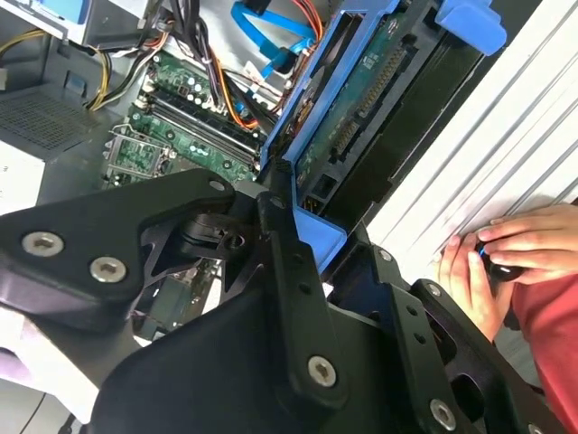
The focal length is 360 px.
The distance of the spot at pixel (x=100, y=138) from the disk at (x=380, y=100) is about 0.363 m.
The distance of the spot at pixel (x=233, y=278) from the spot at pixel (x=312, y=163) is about 0.053 m.
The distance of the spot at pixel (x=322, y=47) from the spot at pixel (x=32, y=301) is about 0.173 m.
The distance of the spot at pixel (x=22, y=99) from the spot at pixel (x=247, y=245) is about 0.371 m.
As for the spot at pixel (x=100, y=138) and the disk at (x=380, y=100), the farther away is the spot at pixel (x=100, y=138).
